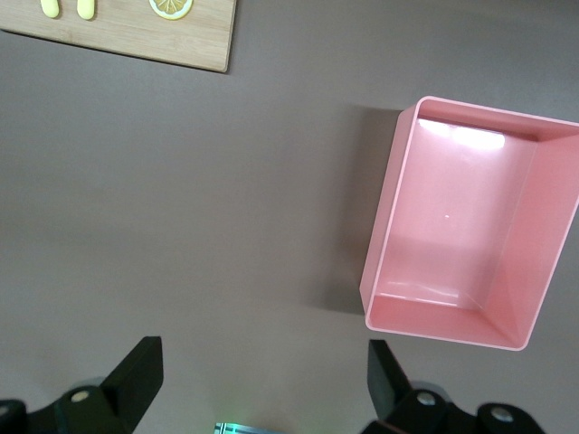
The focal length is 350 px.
- what sideways move puts the gripper in line with the bin at column 384, row 245, in millimeters? Roughly is fine.
= 138 to the right
- Find the distance between the bin at column 384, row 245 and the camera. [millimeters] Roughly is fine. Leave out the unit.
= 467
